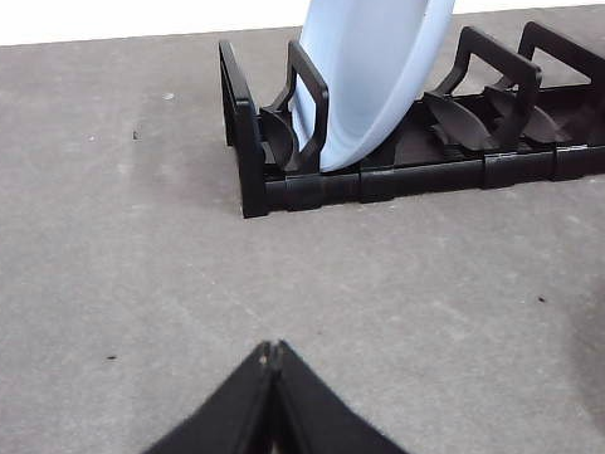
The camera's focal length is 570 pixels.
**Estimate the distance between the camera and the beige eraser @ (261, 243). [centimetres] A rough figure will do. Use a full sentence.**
No beige eraser in view, so I can't say.

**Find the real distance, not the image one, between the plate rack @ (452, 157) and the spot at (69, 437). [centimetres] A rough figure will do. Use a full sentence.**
The real-world distance between the plate rack @ (452, 157) and the spot at (69, 437) is approximately 29 cm.

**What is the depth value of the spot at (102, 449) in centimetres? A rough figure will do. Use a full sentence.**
The spot at (102, 449) appears at a camera distance of 22 cm.

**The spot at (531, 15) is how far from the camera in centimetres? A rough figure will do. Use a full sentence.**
From where the picture was taken, the spot at (531, 15) is about 72 cm away.

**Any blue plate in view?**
Yes

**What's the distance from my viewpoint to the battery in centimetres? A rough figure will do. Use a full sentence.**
This photo doesn't show any battery.

